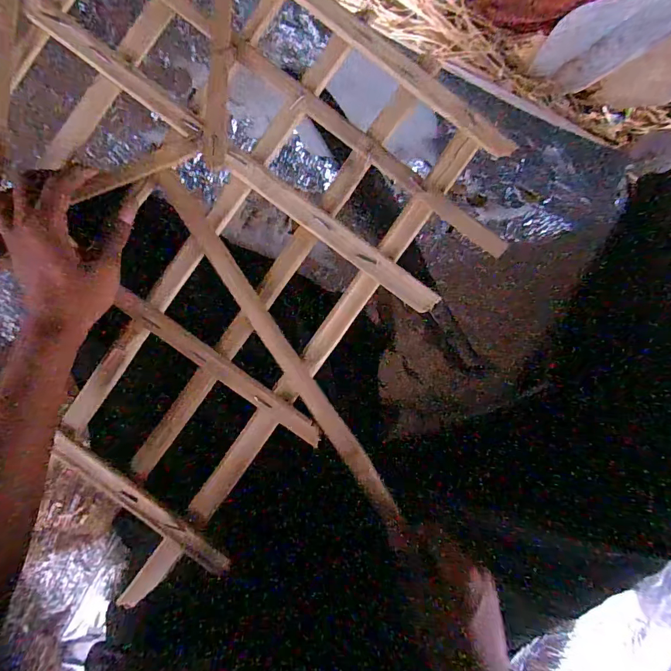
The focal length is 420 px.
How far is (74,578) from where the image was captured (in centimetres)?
47.9

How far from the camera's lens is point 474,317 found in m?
0.502

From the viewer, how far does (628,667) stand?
0.514 metres

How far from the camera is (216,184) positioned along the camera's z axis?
1.136 ft

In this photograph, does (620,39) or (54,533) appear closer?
(54,533)

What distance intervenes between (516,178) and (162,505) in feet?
1.683

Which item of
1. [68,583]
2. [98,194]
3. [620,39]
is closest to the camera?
[98,194]

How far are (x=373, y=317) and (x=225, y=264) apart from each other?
0.720 ft

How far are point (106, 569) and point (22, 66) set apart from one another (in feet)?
1.670

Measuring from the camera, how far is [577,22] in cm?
82.9

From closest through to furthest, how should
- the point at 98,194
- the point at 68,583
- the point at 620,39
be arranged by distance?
the point at 98,194 → the point at 68,583 → the point at 620,39

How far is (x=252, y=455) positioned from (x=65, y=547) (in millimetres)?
306

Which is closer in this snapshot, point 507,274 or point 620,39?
point 507,274

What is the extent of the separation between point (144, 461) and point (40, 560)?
0.262m

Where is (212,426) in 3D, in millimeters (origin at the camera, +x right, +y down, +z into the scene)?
(-109, 80, 367)

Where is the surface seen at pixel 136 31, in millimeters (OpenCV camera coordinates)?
(-165, -252, 344)

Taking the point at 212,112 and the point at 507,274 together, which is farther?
the point at 507,274

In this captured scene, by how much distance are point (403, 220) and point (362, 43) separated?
0.478 ft

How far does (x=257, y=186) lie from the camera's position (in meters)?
0.351

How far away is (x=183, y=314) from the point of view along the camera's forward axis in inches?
16.44

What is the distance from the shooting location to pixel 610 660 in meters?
0.511

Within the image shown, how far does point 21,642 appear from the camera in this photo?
46.4 cm

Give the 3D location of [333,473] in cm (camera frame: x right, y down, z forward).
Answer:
(-0.2, 13.5, 40.4)
